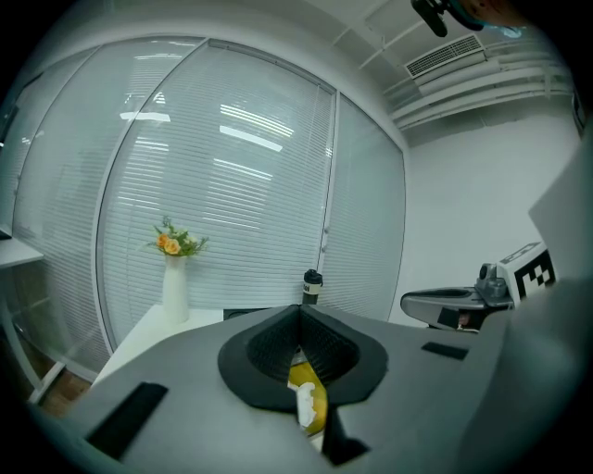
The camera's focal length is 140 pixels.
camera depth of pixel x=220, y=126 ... 0.50 meters
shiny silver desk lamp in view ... false
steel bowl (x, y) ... not visible
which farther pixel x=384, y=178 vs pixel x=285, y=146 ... pixel x=384, y=178
